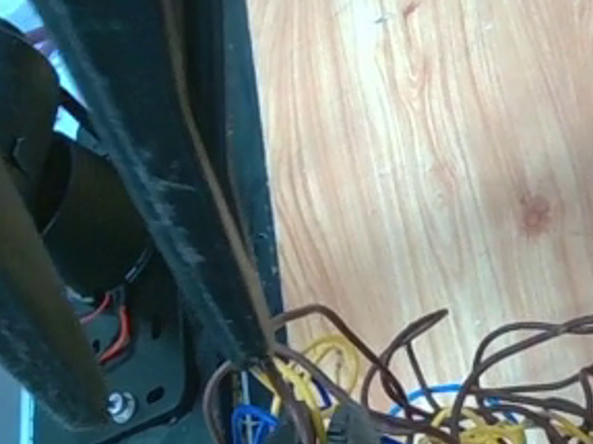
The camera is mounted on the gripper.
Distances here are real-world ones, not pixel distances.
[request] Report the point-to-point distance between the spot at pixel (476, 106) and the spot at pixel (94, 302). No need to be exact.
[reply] 8 in
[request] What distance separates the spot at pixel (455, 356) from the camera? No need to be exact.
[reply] 13 in
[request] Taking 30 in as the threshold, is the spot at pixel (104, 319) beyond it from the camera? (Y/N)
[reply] N
